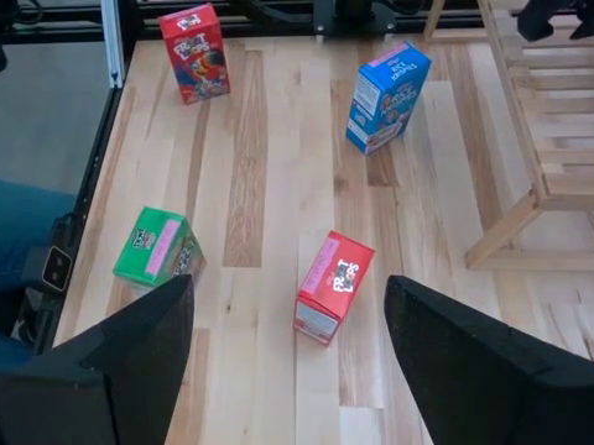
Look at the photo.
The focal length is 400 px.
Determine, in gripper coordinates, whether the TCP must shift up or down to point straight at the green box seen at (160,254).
Down.
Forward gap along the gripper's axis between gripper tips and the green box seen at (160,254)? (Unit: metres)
0.236 metres.
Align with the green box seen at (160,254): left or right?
Left.
